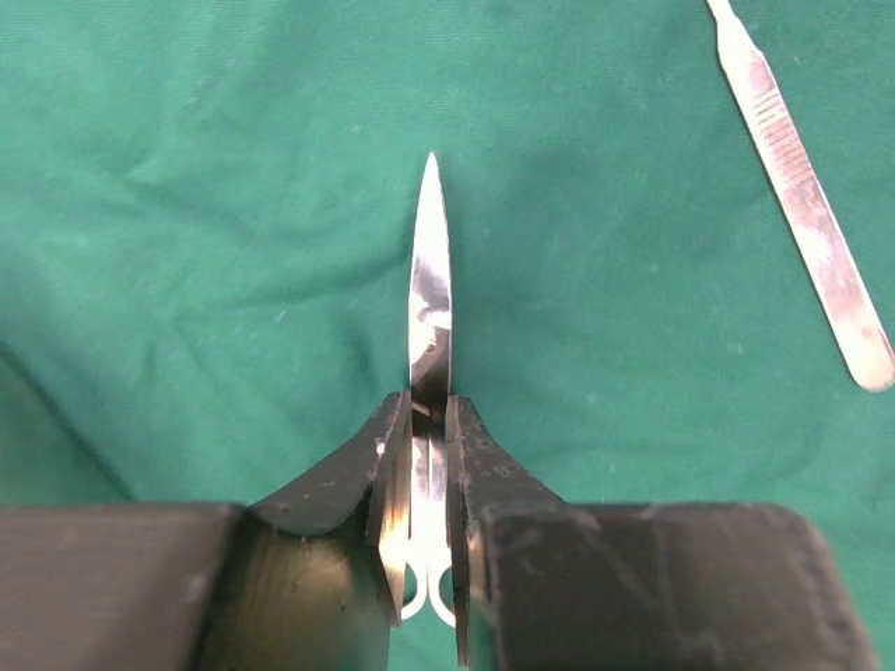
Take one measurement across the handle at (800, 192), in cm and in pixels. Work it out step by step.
Actual span ≈ 1.0 cm
Opposite edges: (779, 202), (820, 184)
Apparent span = √((820 - 779)² + (202 - 184)²) = 45 px
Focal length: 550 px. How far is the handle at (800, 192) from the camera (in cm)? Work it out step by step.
Depth = focal length · actual span / apparent span = 550 · 1.0 / 45 = 12.2 cm
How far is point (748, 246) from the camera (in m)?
0.137
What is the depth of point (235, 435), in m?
0.160
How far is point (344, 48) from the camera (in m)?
0.132
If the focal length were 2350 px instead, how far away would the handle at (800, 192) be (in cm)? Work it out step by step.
Depth = focal length · actual span / apparent span = 2350 · 1.0 / 45 = 52.2 cm
